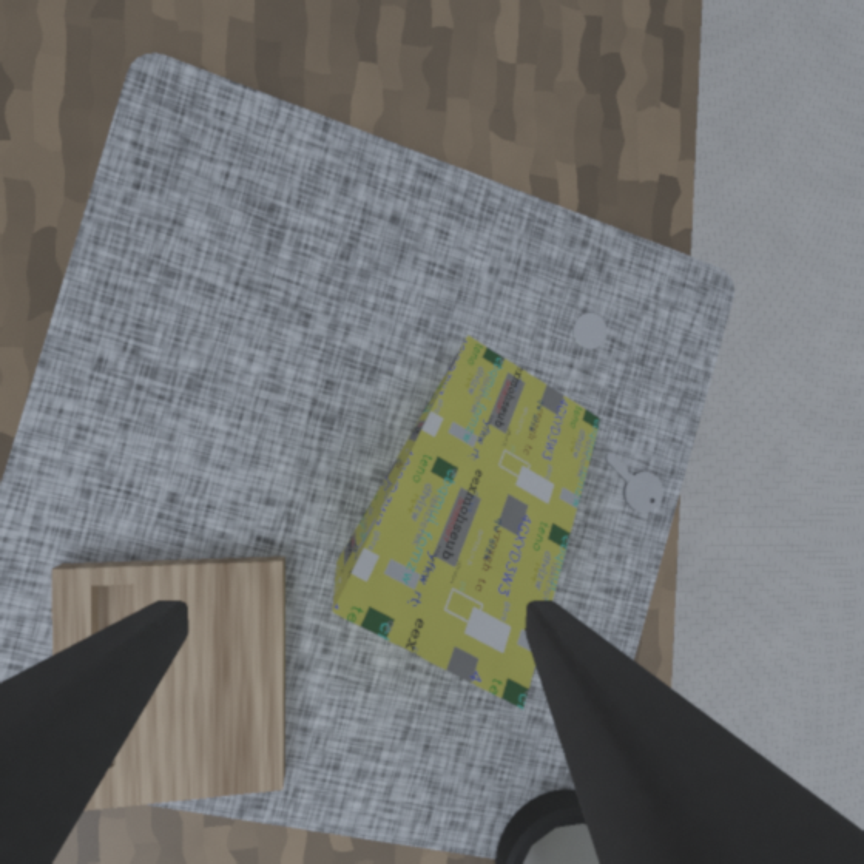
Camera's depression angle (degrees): 81
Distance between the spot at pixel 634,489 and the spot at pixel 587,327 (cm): 11.6
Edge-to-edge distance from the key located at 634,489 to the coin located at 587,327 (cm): 7.1
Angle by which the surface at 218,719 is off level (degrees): 0
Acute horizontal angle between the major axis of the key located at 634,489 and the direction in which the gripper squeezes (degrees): 35
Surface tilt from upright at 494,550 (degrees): 63
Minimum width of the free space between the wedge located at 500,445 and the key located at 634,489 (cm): 1.5
